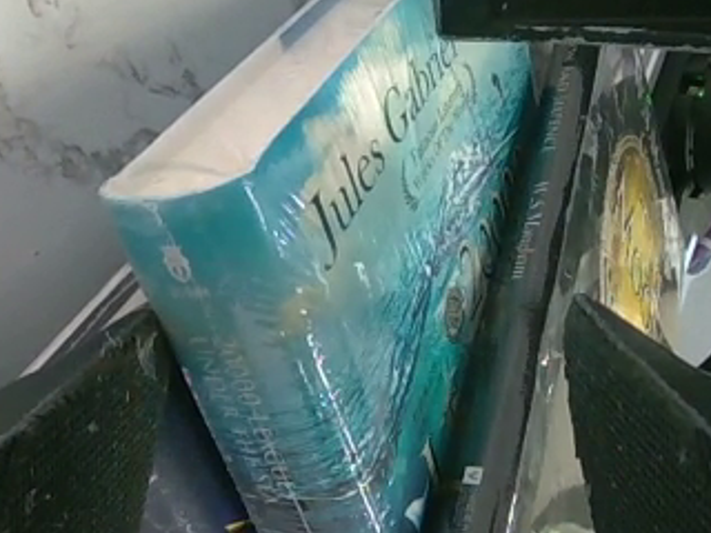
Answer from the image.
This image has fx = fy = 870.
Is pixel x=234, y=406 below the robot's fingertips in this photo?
Yes.
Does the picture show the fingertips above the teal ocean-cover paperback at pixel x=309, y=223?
No.
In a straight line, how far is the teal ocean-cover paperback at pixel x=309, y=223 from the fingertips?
It measures 2.0 centimeters.
